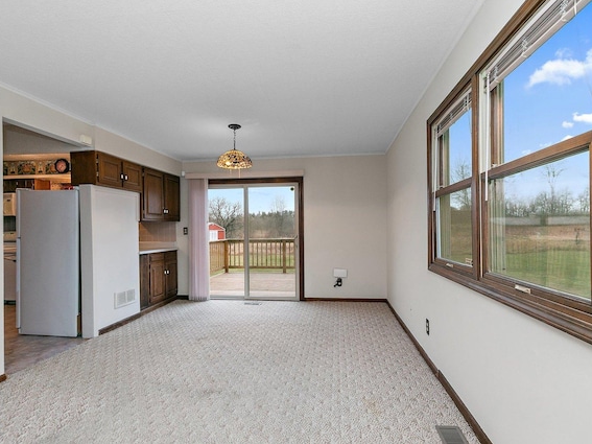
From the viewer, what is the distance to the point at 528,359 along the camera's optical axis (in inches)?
55.1

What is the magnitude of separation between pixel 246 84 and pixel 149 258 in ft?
11.0

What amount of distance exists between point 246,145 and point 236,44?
2714mm

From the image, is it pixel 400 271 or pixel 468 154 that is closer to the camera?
pixel 468 154

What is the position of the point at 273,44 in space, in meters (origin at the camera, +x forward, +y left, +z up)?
(2.24, 0.15, 1.19)

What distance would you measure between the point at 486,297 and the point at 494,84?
1151mm

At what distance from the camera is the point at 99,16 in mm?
1939

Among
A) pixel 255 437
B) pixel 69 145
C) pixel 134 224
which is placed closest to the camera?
pixel 255 437

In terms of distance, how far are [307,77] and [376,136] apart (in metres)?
2.05

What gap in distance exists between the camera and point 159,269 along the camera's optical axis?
535 cm

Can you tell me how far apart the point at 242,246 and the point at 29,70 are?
3812mm

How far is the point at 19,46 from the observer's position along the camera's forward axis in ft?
7.44

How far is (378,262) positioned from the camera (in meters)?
5.47

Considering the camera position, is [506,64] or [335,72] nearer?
[506,64]

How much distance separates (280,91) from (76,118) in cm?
236

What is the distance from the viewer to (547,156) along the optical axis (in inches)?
51.3

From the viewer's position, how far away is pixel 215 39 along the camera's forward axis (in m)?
2.18

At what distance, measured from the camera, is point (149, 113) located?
357 cm

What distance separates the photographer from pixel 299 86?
9.55ft

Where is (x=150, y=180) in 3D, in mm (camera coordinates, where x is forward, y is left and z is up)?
(5074, 2193, 632)

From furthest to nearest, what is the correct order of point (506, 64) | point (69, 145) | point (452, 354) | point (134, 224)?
point (134, 224) → point (69, 145) → point (452, 354) → point (506, 64)

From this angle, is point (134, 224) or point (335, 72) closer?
point (335, 72)

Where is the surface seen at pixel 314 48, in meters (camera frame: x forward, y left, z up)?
(2.29, -0.13, 1.20)
